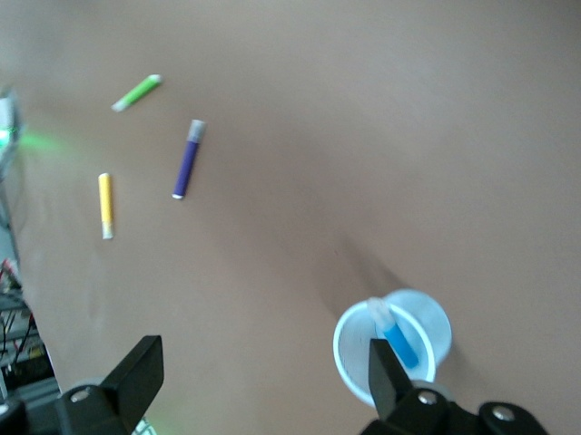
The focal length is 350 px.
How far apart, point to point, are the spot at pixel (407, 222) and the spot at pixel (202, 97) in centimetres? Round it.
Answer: 38cm
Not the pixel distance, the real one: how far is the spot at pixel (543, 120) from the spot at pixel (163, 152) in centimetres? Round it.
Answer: 54cm
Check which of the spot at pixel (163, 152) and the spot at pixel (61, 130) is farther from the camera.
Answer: the spot at pixel (61, 130)
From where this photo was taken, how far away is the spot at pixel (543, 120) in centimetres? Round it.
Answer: 31cm
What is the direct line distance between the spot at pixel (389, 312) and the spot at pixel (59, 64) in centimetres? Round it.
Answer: 97cm
